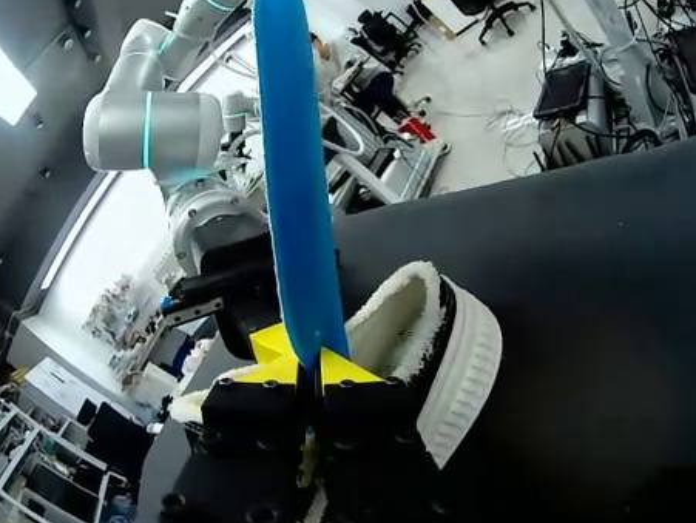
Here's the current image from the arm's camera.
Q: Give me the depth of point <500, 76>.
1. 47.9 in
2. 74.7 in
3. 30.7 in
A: 2
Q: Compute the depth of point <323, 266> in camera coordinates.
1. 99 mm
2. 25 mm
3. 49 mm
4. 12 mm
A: 1
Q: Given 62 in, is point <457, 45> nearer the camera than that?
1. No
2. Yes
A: 1
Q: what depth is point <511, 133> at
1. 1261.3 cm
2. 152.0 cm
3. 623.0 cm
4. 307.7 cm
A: 2
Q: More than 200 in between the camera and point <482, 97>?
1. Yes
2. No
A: 2
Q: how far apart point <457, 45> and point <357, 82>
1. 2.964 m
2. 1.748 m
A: 2
